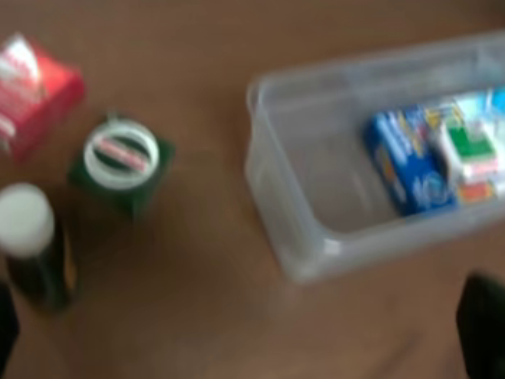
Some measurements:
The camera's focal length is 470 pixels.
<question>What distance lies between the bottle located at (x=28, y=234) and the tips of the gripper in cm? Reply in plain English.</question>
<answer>Estimated at 17.5 cm.</answer>
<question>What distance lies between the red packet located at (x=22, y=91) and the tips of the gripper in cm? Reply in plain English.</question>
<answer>Estimated at 33.1 cm.</answer>
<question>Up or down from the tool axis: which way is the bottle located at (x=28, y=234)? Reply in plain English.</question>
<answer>Move down.</answer>
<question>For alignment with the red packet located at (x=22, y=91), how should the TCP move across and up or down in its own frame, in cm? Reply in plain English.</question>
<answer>Move 16.3 cm left and 6.3 cm down.</answer>
